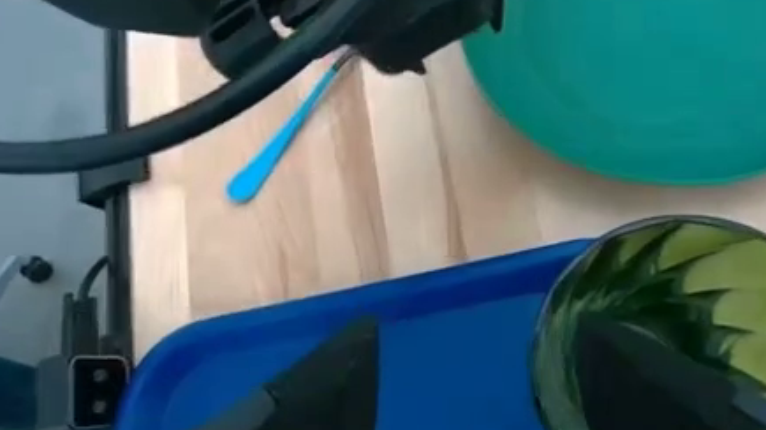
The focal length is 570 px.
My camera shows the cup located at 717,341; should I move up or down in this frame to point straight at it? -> down
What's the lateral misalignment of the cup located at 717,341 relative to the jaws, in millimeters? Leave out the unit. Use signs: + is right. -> 87
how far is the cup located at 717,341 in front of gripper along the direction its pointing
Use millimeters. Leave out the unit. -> 67
